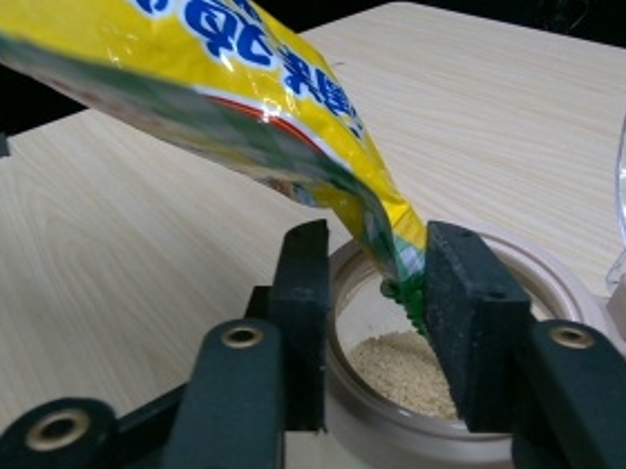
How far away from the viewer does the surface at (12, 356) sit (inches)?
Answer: around 10 inches
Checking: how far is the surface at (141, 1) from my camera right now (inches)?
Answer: around 3 inches
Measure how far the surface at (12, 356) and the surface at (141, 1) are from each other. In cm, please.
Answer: around 23 centimeters
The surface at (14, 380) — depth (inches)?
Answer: around 9 inches
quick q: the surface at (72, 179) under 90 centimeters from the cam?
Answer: yes
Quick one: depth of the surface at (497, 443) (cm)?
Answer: around 10 centimeters
